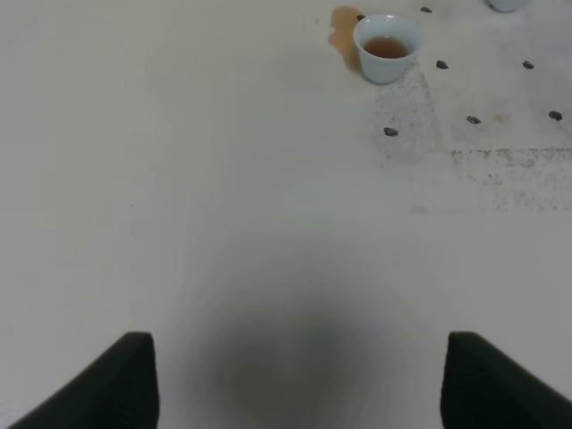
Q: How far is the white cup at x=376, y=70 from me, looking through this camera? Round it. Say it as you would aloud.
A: Eighteen inches
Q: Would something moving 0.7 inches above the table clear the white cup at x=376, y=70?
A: No
